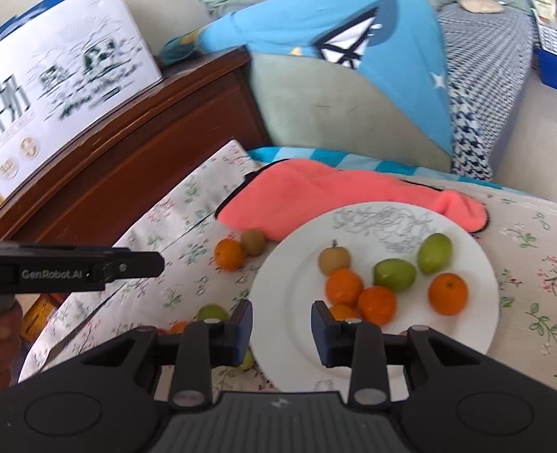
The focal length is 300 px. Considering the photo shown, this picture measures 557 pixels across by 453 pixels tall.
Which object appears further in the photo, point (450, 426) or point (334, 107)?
point (334, 107)

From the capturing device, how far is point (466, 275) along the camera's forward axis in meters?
0.212

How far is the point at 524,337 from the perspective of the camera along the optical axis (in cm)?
16.5

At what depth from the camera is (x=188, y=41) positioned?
0.529 meters

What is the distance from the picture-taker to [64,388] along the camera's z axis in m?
0.049

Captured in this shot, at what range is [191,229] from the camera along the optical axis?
41.2 cm

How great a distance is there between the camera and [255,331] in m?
0.236

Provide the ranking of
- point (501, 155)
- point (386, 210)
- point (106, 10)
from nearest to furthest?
point (386, 210) → point (106, 10) → point (501, 155)

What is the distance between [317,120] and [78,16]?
40.3 centimetres

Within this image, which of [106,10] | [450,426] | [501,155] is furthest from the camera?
[501,155]

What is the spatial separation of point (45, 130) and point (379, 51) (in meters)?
0.438

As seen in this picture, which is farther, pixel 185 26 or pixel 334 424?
pixel 185 26

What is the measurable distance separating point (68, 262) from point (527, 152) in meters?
1.144

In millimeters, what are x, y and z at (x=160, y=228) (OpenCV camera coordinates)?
(-162, 2, 405)

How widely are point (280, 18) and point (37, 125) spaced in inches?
14.27

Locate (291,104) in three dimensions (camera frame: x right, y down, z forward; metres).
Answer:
(0.020, -0.192, 0.457)

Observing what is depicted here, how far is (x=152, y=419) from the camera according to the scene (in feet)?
0.153

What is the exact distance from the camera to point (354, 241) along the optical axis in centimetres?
28.4

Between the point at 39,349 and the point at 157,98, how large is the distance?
0.385 metres

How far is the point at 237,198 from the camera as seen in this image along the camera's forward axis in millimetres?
359

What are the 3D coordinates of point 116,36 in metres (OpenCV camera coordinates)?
(-0.238, -0.283, 0.346)

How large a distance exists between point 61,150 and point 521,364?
556 millimetres
